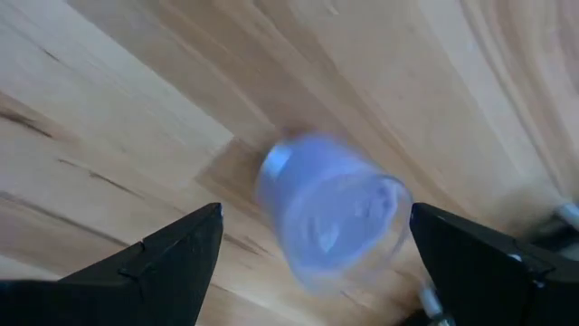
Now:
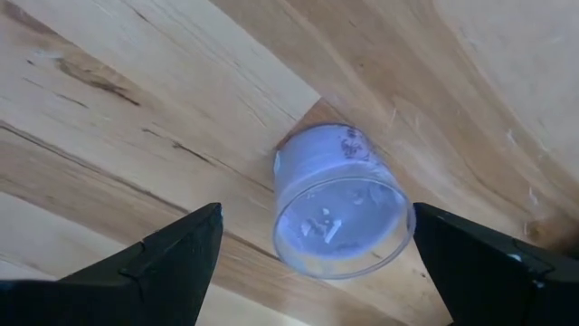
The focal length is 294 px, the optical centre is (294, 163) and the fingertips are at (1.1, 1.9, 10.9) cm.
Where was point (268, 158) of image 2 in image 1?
[188, 190]
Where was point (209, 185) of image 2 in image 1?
[129, 212]
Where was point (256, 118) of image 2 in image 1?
[175, 153]
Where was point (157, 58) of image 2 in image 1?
[70, 95]
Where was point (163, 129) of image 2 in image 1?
[78, 160]
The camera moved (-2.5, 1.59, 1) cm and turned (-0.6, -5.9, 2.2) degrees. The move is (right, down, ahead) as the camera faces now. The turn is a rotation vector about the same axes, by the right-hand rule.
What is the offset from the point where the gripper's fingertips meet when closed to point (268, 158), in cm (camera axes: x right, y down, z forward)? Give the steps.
Match in image 1: (188, 190)
Lens distortion: small
With the camera's turn undone = (188, 190) rotated by (0.6, 5.9, -2.2) degrees = (222, 189)
Parallax in x = 222 − 268 = -46 px
Pixels from centre = 222 − 294 = -72 px
Depth = (focal length × move right − pixels from centre × move ahead) ÷ parallax = (294 × (-2.5) − (-72) × 1) ÷ (-46) = (-735 − (-72)) ÷ (-46) = -663 ÷ (-46) = 14.4 cm
Right of the camera = (x − centre x) × depth ÷ focal length = (268 − 294) × 14.4 ÷ 294 = -1.3 cm
Down from the camera = (y − centre y) × depth ÷ focal length = (158 − 163) × 14.4 ÷ 294 = -0.2 cm
Offset = (right, down, depth) − fingertips = (-1.3, -0.2, 14.4) − (1.1, 1.9, 10.9) = (-2.4, -2.1, 3.5) cm
Between the fingers? no
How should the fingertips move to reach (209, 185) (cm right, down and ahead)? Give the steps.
Match in image 1: (129, 212)
Lens distortion: small
With the camera's turn undone = (129, 212) rotated by (0.6, 5.9, -2.2) degrees = (169, 212)
Parallax in x = 169 − 209 = -40 px
Pixels from centre = 169 − 294 = -125 px
Depth = (focal length × move right − pixels from centre × move ahead) ÷ parallax = (294 × (-2.5) − (-125) × 1) ÷ (-40) = (-735 − (-125)) ÷ (-40) = -610 ÷ (-40) = 15.2 cm
Right of the camera = (x − centre x) × depth ÷ focal length = (209 − 294) × 15.2 ÷ 294 = -4.4 cm
Down from the camera = (y − centre y) × depth ÷ focal length = (185 − 163) × 15.2 ÷ 294 = 1.1 cm
Offset = (right, down, depth) − fingertips = (-4.4, 1.1, 15.2) − (1.1, 1.9, 10.9) = (-5.5, -0.8, 4.3) cm
Between the fingers? no
